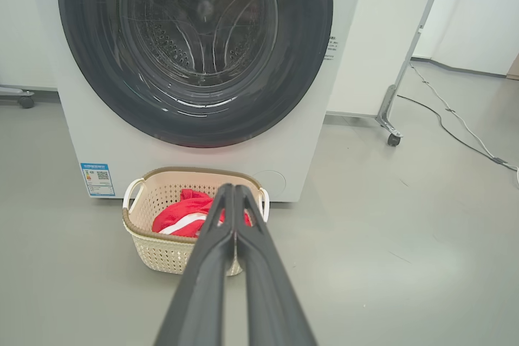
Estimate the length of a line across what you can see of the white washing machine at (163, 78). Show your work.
Actual size ≈ 54.7 cm
Edge pixels: (56, 78), (335, 78)
Size in the image = 335 - 56 = 279 px
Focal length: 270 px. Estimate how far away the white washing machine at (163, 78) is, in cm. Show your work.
Distance from the camera = focal length * actual size / size in the image = 270 * 54.7 / 279 = 52.9 cm
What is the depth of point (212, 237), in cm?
8.4
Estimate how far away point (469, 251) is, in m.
0.653
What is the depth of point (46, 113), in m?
1.090
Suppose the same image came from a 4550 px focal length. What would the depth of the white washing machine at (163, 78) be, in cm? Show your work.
Distance from the camera = focal length * actual size / size in the image = 4550 * 54.7 / 279 = 892.1 cm
